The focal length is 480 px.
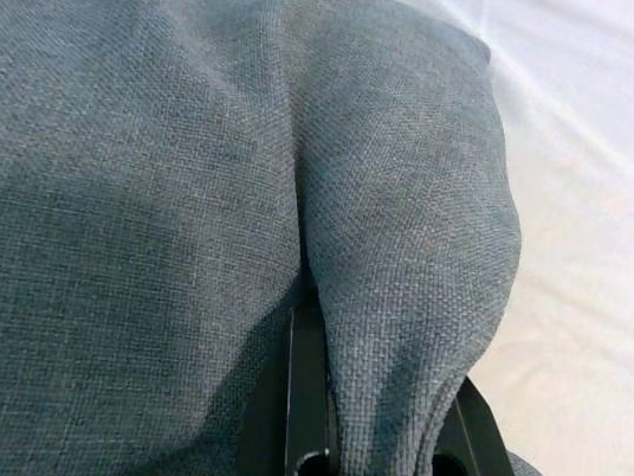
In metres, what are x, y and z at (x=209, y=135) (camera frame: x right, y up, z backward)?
(-0.022, 0.021, -0.098)

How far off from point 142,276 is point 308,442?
1.69 inches

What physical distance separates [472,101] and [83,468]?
120mm

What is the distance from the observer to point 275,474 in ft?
0.20

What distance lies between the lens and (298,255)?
0.10 metres

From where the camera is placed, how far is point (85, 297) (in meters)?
0.08

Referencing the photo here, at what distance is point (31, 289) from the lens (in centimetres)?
7.9

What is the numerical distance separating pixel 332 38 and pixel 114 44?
5.5 cm

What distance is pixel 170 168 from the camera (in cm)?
9.3

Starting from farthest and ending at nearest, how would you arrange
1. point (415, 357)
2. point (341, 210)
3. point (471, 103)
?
point (471, 103)
point (341, 210)
point (415, 357)

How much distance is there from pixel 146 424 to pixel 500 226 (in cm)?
7.9

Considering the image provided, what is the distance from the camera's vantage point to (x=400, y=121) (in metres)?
0.11

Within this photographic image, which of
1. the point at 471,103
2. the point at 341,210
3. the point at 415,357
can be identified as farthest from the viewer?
the point at 471,103

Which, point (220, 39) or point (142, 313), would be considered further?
point (220, 39)

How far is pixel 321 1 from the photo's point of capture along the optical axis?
132mm

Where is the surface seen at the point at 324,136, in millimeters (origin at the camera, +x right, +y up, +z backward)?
(2, 23, -107)

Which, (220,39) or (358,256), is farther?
(220,39)

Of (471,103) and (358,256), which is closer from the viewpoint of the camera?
(358,256)

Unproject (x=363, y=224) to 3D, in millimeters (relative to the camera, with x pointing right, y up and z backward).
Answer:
(9, 3, -92)

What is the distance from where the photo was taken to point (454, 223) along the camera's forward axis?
0.309 ft

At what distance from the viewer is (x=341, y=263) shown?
89mm
